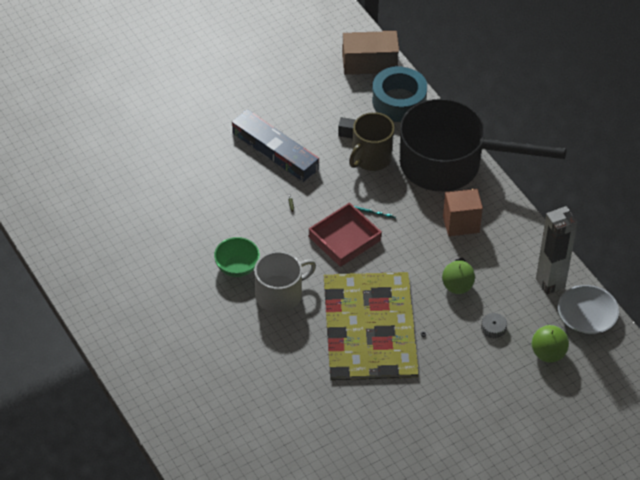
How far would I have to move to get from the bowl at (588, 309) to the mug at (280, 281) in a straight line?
About 0.59 m apart.
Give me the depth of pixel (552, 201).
Its depth is about 5.07 m.
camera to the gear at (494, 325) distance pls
The gear at (494, 325) sits about 3.64 m away.
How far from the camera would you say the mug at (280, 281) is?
I'd say 3.71 m.
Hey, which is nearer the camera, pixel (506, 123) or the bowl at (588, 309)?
It's the bowl at (588, 309).
